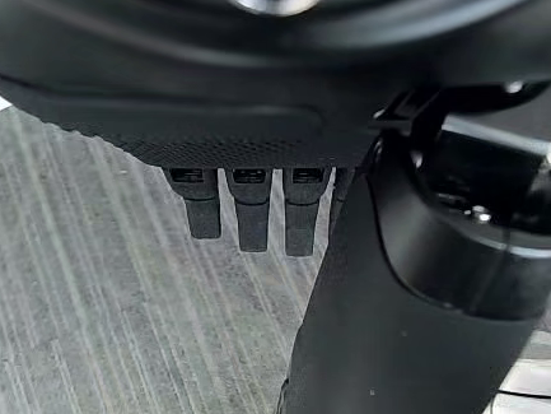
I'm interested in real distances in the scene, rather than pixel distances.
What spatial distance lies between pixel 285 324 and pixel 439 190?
0.515m

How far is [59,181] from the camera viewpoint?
25.29 inches

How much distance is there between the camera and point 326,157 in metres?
0.078

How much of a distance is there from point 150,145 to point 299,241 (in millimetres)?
94

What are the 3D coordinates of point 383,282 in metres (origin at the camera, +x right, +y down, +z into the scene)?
(0.018, 0.013, 0.063)

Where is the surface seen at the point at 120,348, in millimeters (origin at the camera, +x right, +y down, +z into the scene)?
(-233, 213, 569)

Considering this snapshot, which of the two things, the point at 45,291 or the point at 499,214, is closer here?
the point at 499,214

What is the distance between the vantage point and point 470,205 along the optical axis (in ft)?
0.220

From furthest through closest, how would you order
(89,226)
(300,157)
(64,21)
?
(89,226)
(300,157)
(64,21)

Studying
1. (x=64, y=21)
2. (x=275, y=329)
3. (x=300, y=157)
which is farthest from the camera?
(x=275, y=329)

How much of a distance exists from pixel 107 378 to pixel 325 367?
59.0 centimetres

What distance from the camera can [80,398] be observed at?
558 mm

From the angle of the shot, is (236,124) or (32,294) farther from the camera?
(32,294)

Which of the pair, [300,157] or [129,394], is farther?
[129,394]

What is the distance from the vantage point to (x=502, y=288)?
0.183 feet

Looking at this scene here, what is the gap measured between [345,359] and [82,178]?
0.657 meters

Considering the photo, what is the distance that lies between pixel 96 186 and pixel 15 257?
0.169 m

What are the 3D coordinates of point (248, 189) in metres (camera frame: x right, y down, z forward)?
(-0.009, -0.006, 0.126)

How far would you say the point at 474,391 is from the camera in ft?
0.215

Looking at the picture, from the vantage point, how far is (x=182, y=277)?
58.3cm

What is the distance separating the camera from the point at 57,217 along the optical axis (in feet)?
2.062

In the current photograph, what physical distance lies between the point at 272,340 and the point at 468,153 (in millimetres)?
529

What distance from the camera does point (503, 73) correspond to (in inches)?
2.10
